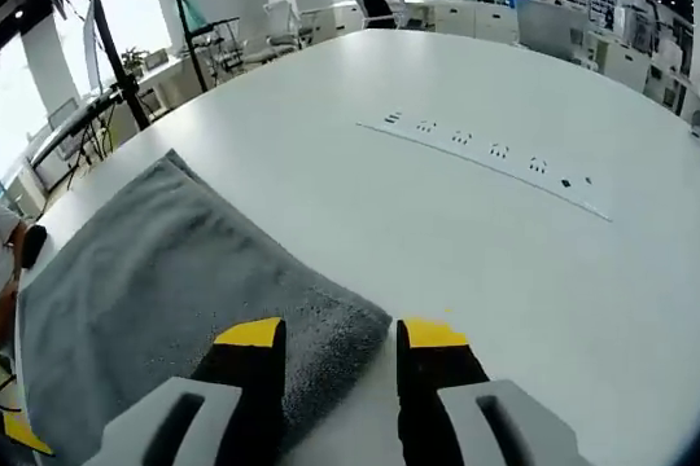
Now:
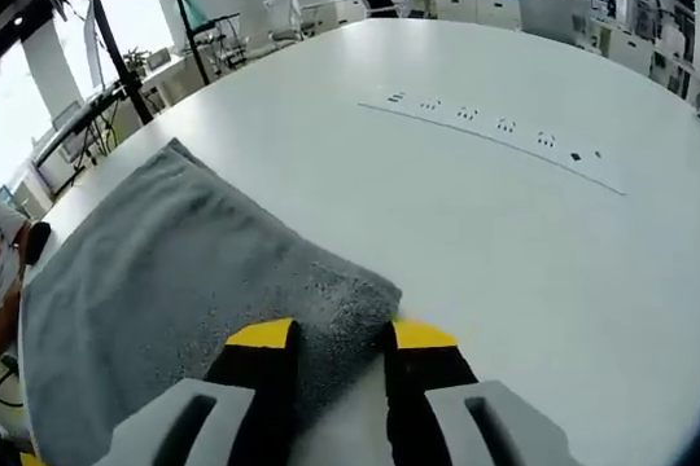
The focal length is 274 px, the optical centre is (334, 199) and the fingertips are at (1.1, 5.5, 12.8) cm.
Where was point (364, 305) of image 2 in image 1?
[358, 331]
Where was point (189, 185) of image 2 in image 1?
[188, 202]
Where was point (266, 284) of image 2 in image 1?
[265, 306]
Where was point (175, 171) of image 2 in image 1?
[173, 185]
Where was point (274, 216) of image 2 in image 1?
[271, 238]
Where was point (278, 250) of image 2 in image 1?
[275, 273]
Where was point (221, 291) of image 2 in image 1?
[220, 311]
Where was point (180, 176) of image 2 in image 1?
[179, 191]
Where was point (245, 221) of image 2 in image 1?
[244, 243]
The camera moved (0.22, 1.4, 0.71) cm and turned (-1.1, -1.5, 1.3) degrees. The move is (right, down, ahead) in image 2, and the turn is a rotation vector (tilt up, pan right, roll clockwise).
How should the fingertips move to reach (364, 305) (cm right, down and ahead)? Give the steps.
In image 1: (358, 331)
Lens distortion: too large to triangulate
Depth by eye ≈ 11.7 cm
Right of the camera ≈ 1.4 cm
Down from the camera ≈ 4.9 cm
From the fingertips = (right, down, depth) - fingertips = (1.4, 4.9, 11.7) - (1.1, 5.5, 12.8) = (0.3, -0.6, -1.1) cm
Between the fingers? yes
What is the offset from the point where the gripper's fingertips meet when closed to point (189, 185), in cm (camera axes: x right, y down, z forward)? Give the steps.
In image 1: (188, 202)
Lens distortion: too large to triangulate
Depth by eye ≈ 23.7 cm
Right of the camera ≈ -13.9 cm
Down from the camera ≈ -1.3 cm
From the fingertips = (right, down, depth) - fingertips = (-13.9, -1.3, 23.7) - (1.1, 5.5, 12.8) = (-15.0, -6.8, 10.9) cm
Between the fingers? no
